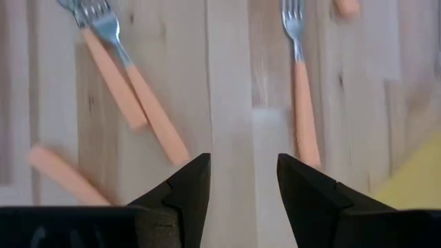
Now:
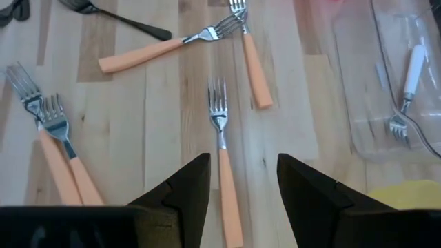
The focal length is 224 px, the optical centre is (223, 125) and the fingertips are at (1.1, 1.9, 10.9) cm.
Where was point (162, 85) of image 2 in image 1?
out of view
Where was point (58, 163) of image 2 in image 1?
[111, 71]
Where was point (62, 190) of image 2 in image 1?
[120, 103]
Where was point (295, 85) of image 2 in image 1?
out of view
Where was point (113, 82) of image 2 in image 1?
out of view
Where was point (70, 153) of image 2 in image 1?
[124, 60]
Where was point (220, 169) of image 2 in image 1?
[295, 86]
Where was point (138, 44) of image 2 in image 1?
out of view
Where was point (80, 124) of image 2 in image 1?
[130, 25]
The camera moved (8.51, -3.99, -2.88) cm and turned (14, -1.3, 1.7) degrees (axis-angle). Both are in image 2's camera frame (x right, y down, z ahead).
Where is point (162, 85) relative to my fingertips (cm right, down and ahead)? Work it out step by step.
Match in image 1: out of view, so can't triangulate
Depth by eye ~ 29.4 cm
Right of the camera = (x - centre x) * depth / focal length = (162 - 223) * 29.4 / 224 = -8.0 cm
Down from the camera = (y - centre y) * depth / focal length = (85 - 125) * 29.4 / 224 = -5.2 cm
From the fingertips = (right, down, depth) - fingertips = (-8.0, -5.2, 29.4) - (1.1, 1.9, 10.9) = (-9.1, -7.1, 18.5) cm
Between the fingers? no
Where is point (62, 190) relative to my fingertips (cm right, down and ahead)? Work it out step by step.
Match in image 1: (120, 103)
Lens distortion: small
Corrected for the turn = (120, 103) rotated by (-14, 1.3, -1.7) degrees = (126, 161)
Shift in x = 126 - 62 = 64 px
Pixels from centre = 126 - 223 = -97 px
Depth = (focal length * move right - pixels from centre * move ahead) / shift = (224 * 8.51 - (-97) * (-2.88)) / 64 = (1906.24 - 279.36) / 64 = 1626.88 / 64 = 25.4 cm
Right of the camera ~ -18.5 cm
Down from the camera ~ 7.5 cm
From the fingertips = (right, down, depth) - fingertips = (-18.5, 7.5, 25.4) - (1.1, 1.9, 10.9) = (-19.6, 5.6, 14.5) cm
Between the fingers? no
